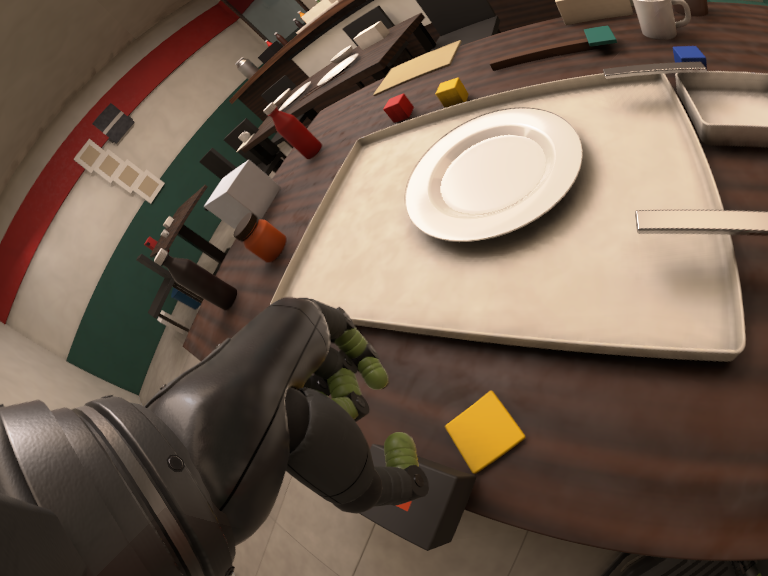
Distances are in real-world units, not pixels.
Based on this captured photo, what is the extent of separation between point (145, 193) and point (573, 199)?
4.62m

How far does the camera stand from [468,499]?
209 millimetres

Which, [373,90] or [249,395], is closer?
[249,395]

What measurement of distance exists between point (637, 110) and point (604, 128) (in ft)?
0.20

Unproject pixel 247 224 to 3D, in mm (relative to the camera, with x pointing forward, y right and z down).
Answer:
(544, -246, -115)

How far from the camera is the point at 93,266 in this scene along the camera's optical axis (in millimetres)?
2894

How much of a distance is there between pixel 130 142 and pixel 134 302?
2.14m

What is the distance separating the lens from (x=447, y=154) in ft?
1.35

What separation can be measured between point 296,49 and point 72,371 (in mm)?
4224

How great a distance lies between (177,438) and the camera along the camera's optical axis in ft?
0.19

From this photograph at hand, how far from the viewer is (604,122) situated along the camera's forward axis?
0.29 meters

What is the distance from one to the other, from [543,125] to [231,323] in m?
0.62

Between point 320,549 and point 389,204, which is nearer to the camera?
point 389,204

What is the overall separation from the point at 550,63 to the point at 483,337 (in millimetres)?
497

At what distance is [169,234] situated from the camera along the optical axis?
91.85 inches

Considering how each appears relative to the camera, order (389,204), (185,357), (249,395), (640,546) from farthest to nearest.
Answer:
(185,357), (389,204), (640,546), (249,395)

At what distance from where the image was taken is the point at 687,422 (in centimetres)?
13.9

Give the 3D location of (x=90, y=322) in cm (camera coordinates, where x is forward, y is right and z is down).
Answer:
(283.8, -362.0, 42.6)

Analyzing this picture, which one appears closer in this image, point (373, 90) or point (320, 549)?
point (373, 90)

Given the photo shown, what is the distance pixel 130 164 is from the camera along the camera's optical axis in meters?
3.10

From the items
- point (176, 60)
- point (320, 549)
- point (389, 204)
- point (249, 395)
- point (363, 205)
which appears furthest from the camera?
point (176, 60)

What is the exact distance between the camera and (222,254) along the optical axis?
2.91m

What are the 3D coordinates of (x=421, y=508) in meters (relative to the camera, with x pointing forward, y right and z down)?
(0.190, 0.026, 0.154)
